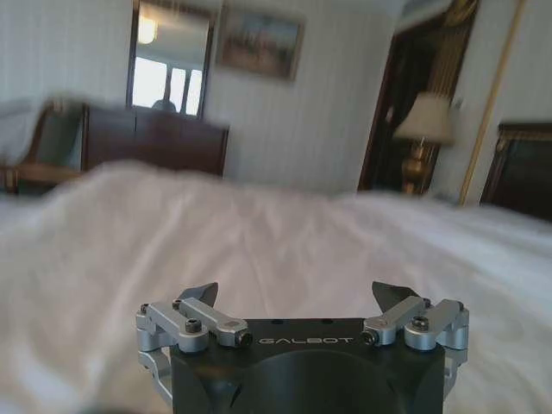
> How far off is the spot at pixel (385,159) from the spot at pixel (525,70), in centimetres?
The vector from the spot at pixel (525,70) to the spot at pixel (385,159) has a length of 172 cm.
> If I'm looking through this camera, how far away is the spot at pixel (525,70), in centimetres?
In this image, the depth of the spot at pixel (525,70) is roughly 202 cm.
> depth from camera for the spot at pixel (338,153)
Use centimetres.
From where the picture was taken, the spot at pixel (338,153) is about 376 cm away.
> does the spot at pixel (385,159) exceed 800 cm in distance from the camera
no
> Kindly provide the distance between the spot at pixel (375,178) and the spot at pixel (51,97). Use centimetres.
The distance from the spot at pixel (375,178) to the spot at pixel (51,97) is 304 cm.
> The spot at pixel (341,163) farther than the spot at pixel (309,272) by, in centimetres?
Relative to the camera, the spot at pixel (341,163) is deeper than the spot at pixel (309,272) by 312 cm.
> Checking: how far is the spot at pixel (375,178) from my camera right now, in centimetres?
In camera coordinates, the spot at pixel (375,178) has a depth of 374 cm.
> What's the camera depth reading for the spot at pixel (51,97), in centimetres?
The z-distance from the camera to the spot at pixel (51,97) is 240 cm.
